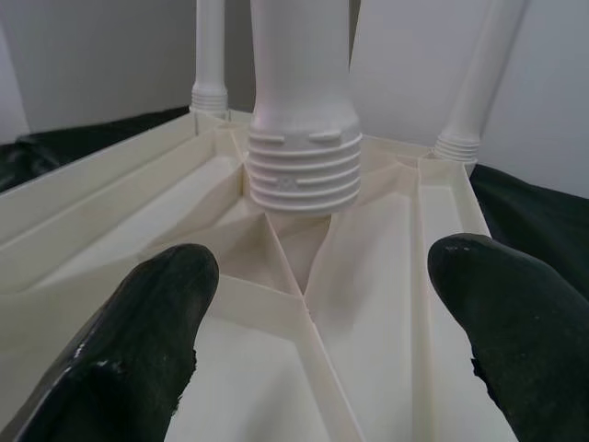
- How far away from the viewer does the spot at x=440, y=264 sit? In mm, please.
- 92 mm.
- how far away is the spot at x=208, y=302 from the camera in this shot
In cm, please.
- 9.4 cm.
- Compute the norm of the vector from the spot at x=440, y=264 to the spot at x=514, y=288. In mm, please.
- 22 mm.
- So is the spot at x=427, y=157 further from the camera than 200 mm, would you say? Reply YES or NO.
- YES.
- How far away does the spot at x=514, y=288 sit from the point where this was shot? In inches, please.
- 2.8 in.
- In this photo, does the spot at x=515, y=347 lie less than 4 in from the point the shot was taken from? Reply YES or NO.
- YES.
